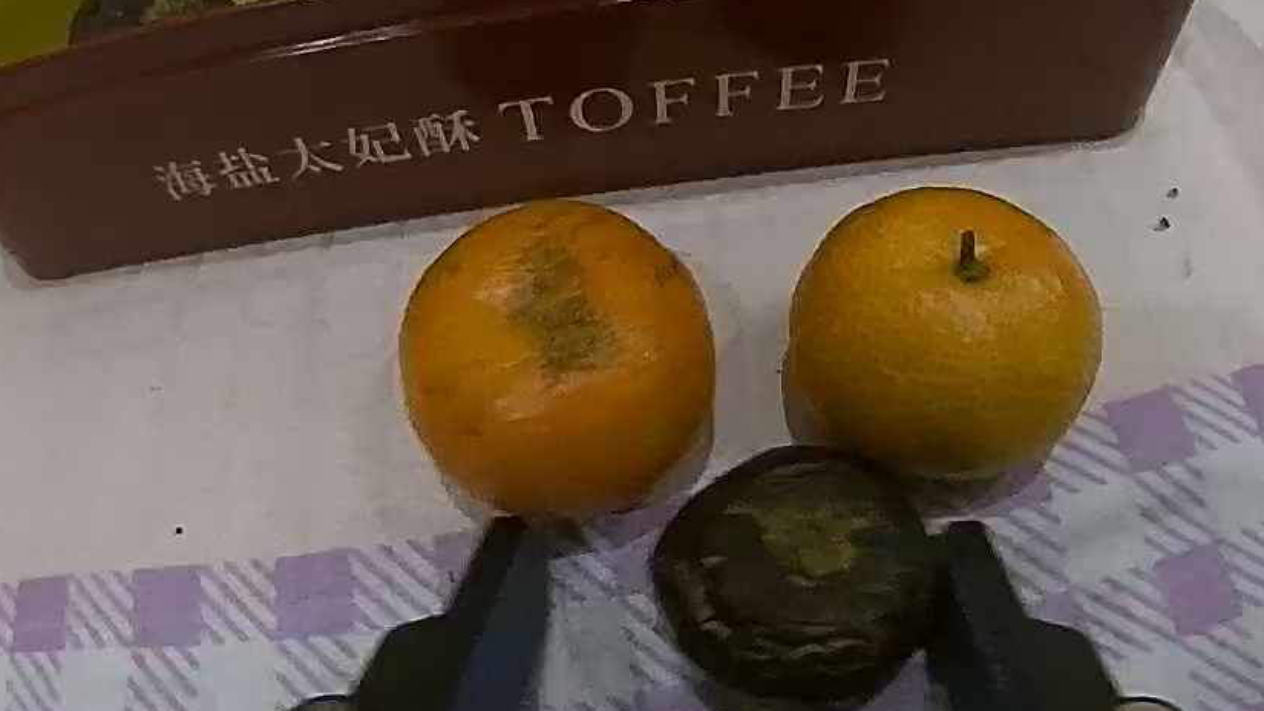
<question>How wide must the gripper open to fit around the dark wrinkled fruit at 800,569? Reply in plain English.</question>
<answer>A gripper closing on the dark wrinkled fruit at 800,569 needs an opening of about 3.3 centimeters.</answer>
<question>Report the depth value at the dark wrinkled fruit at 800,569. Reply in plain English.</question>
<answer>Measured from the camera, the dark wrinkled fruit at 800,569 is 10.5 centimeters away.</answer>
